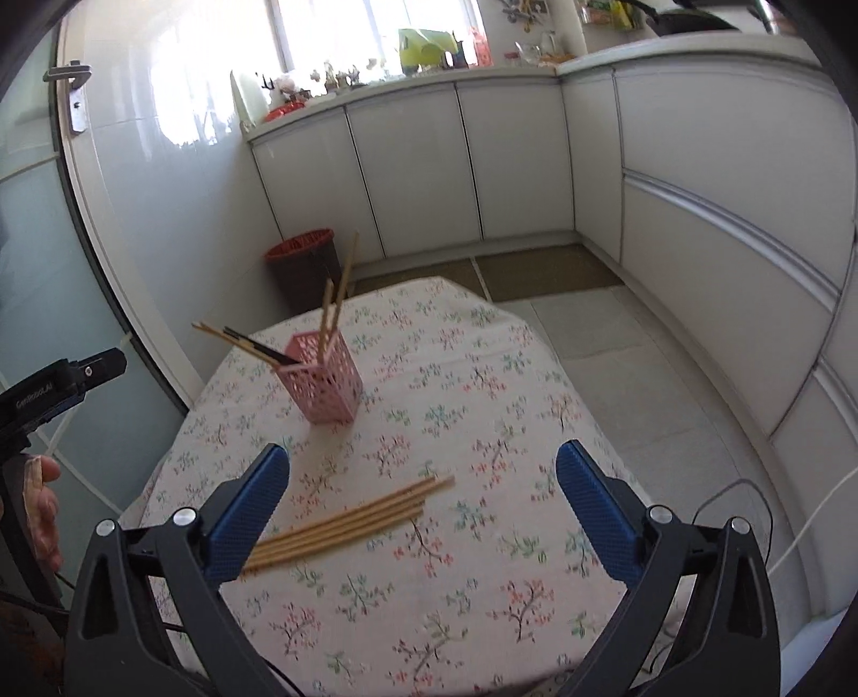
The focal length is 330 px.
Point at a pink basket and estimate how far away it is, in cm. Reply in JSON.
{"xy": [326, 390], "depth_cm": 37.5}
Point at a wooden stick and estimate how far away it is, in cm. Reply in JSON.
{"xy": [305, 550], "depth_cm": 27.3}
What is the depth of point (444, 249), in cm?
129.6
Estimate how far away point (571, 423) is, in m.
0.333
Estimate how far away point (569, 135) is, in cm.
95.9
